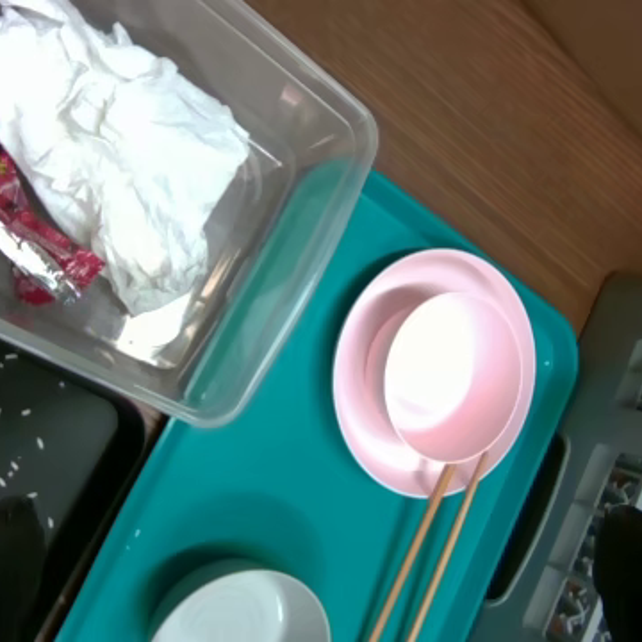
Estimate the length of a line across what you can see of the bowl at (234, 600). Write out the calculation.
Real span ≈ 10.0 cm
Edges: (163, 600), (318, 600)
Span in the image = 318 - 163 = 155 px
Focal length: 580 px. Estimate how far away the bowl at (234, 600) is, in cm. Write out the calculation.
Distance from the camera = focal length × real span / span in the image = 580 × 10.0 / 155 = 37.4 cm
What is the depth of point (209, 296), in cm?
37.2
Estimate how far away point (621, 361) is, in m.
0.489
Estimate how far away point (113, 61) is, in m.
0.311
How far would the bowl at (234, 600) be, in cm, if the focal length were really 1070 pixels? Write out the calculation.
Distance from the camera = focal length × real span / span in the image = 1070 × 10.0 / 155 = 69.0 cm
